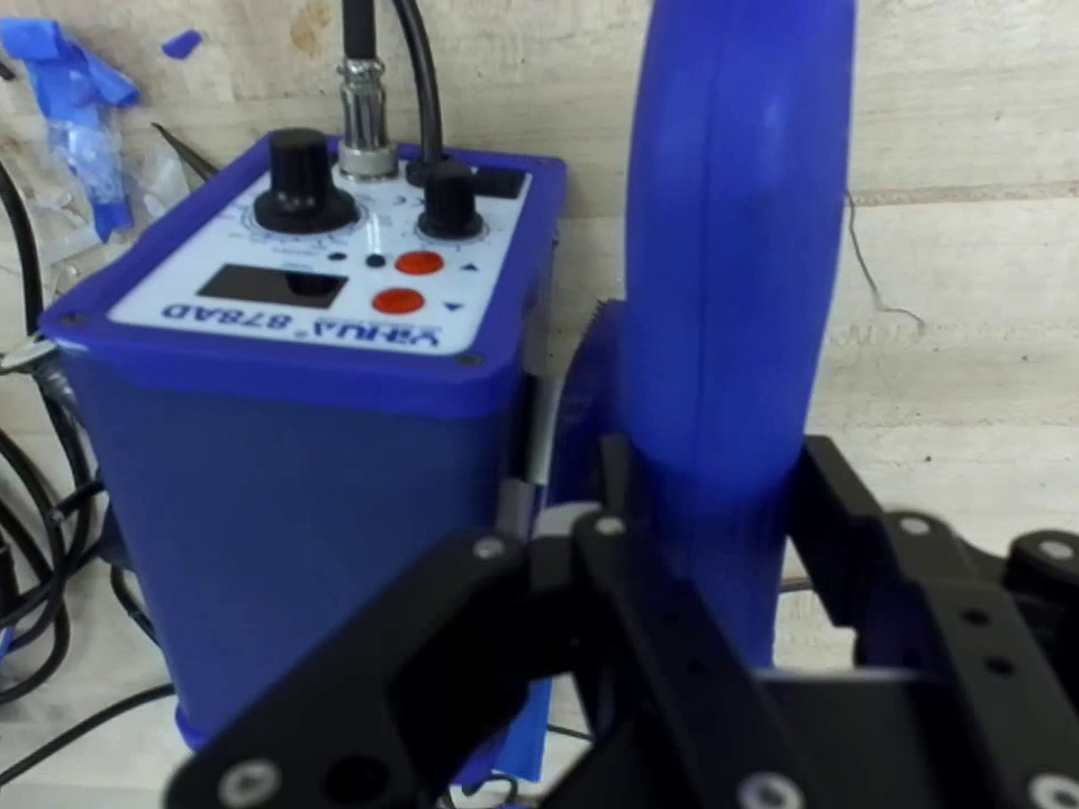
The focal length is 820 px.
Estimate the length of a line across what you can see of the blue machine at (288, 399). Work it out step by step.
True span ≈ 14.7 cm
Endpoints: (121, 525), (563, 193)
Span in pixels = √((563 − 121)² + (525 − 193)²) = 553 px
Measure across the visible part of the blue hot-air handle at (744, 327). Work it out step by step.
True span ≈ 3.5 cm
Endpoints: (625, 320), (821, 333)
Span in pixels = √((821 − 625)² + (333 − 320)²) = 196 px
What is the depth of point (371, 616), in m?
0.103
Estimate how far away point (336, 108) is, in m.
0.273
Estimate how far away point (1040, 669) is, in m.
0.089
